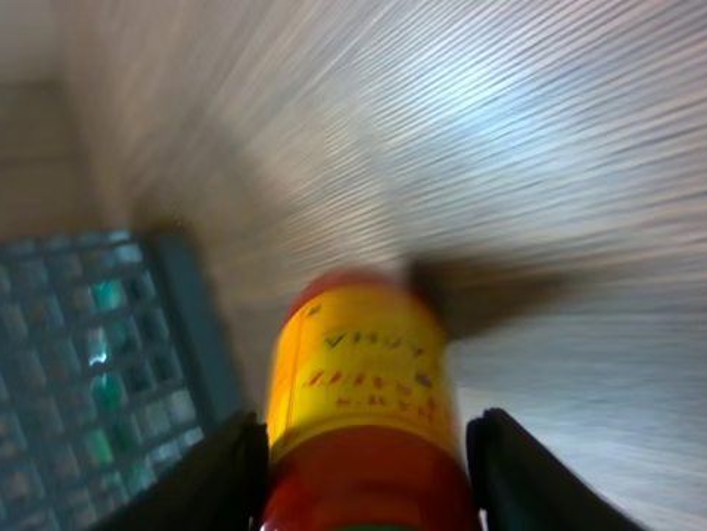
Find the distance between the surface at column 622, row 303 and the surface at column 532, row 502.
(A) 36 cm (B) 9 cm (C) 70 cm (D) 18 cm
(B)
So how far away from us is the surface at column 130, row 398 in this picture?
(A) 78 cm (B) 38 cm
(B)
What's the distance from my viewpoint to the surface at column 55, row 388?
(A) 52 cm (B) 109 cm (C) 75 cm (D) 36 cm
(D)
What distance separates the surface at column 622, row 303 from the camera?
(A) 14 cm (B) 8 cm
(A)
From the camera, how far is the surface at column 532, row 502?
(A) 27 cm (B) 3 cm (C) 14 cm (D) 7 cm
(D)
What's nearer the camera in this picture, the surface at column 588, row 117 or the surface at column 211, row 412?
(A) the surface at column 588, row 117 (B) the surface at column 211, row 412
(A)
